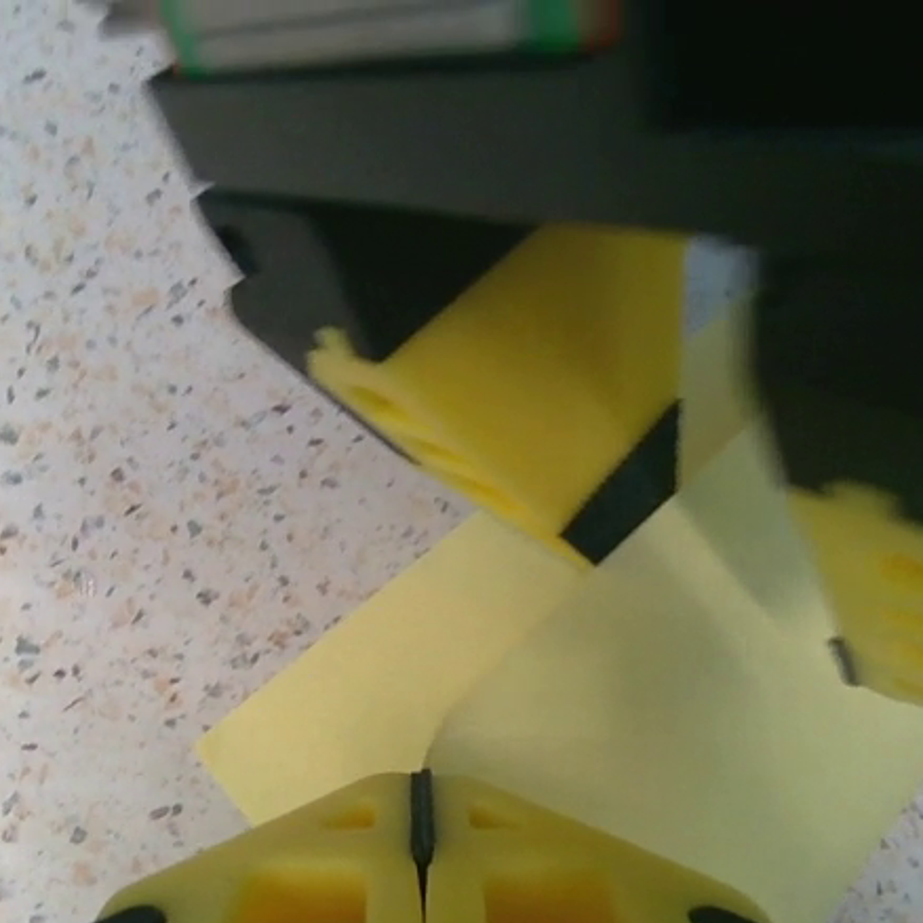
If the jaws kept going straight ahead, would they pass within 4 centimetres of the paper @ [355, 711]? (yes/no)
yes

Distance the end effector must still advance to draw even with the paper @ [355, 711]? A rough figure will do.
around 0.05 metres

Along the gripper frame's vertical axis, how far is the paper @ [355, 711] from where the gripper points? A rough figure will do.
0.02 metres down

